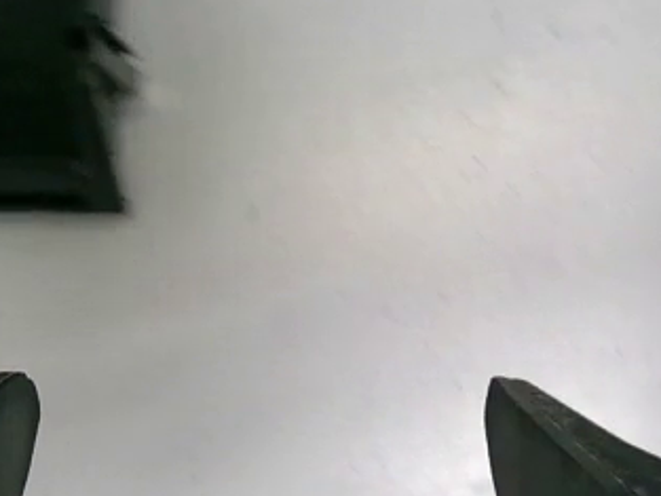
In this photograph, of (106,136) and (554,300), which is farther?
(554,300)

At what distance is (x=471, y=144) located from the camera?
1.144 feet

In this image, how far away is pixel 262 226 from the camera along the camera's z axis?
348mm

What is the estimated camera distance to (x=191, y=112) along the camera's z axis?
347 mm

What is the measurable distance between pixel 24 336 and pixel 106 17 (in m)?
0.14

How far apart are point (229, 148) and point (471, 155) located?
0.10m

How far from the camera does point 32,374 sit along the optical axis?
34.8 centimetres

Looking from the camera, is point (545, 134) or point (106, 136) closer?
point (106, 136)

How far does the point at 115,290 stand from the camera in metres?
0.35

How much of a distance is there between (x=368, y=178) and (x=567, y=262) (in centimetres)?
8.9

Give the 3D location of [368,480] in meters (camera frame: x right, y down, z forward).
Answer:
(0.016, 0.099, 0.349)

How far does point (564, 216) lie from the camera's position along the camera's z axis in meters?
0.35

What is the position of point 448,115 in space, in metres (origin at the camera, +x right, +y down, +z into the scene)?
(0.048, -0.054, 0.348)

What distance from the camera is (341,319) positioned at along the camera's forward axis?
0.35 metres

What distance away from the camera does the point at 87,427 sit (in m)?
0.35

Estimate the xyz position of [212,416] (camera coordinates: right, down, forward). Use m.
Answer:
(-0.050, 0.072, 0.348)

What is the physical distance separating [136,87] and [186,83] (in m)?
0.02

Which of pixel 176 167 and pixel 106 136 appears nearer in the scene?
pixel 106 136

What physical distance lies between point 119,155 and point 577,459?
28.0 centimetres

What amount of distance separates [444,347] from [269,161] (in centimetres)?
10.7

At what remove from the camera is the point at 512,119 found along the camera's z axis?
1.144 feet
